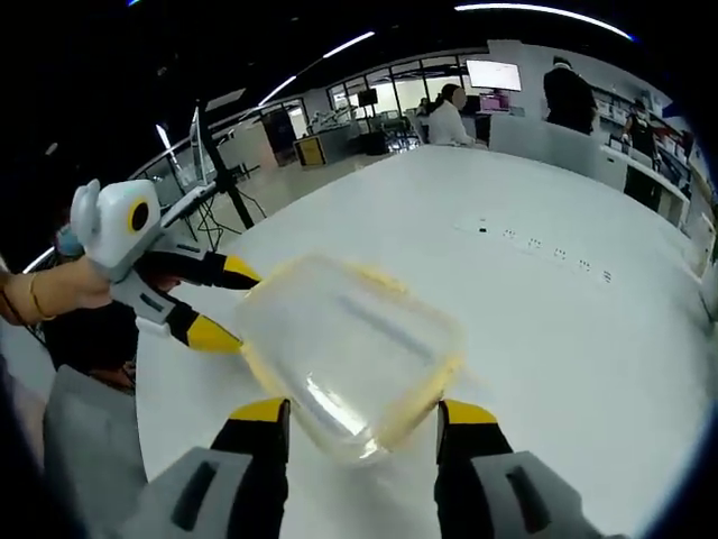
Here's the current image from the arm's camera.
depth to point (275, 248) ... 433 millimetres
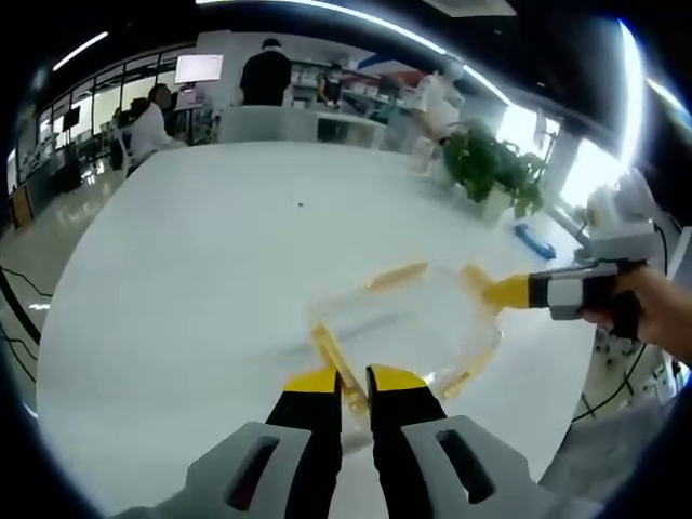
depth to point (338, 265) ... 316 millimetres
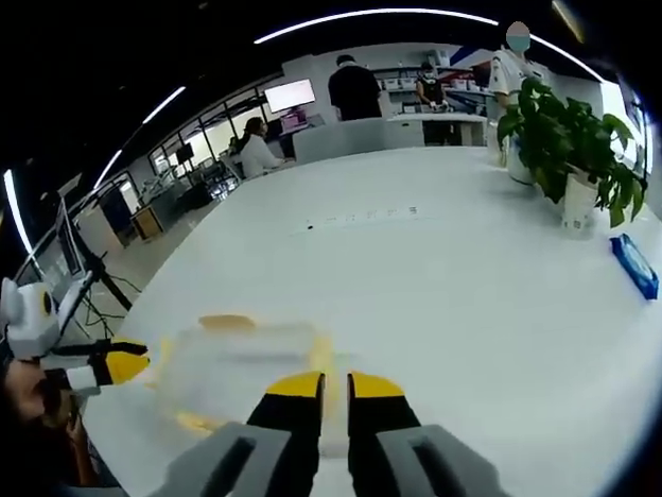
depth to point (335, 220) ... 426 millimetres
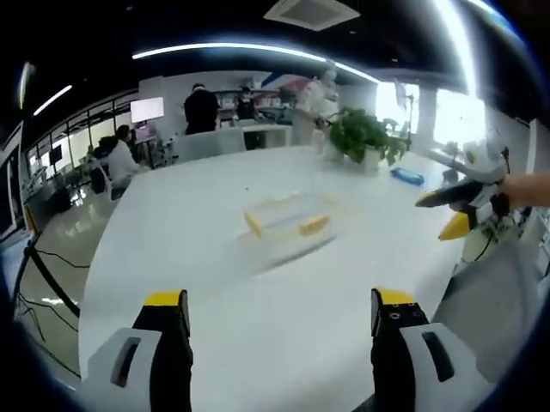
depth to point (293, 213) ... 456 millimetres
